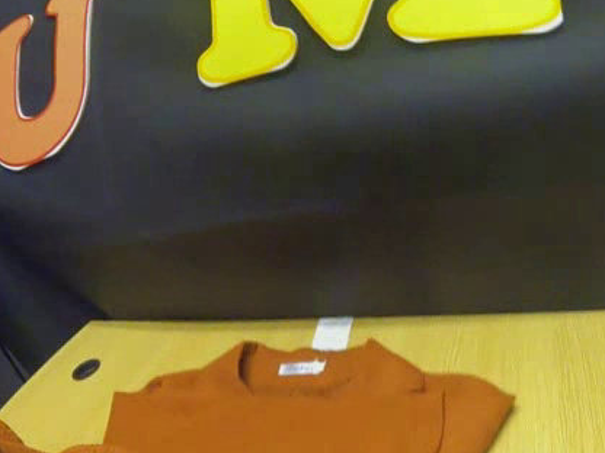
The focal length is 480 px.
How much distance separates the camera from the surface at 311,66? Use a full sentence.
The estimated depth of the surface at 311,66 from the camera is 42.2 cm.

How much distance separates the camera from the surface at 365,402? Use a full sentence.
The estimated depth of the surface at 365,402 from the camera is 40.3 cm.

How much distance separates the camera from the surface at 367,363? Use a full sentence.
The estimated depth of the surface at 367,363 from the camera is 46.0 cm.

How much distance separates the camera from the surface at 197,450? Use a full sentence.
The estimated depth of the surface at 197,450 from the camera is 38.9 cm.

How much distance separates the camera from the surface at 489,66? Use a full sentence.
The estimated depth of the surface at 489,66 from the camera is 36.2 cm.

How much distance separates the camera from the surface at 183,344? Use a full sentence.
The estimated depth of the surface at 183,344 from the camera is 64.3 cm.

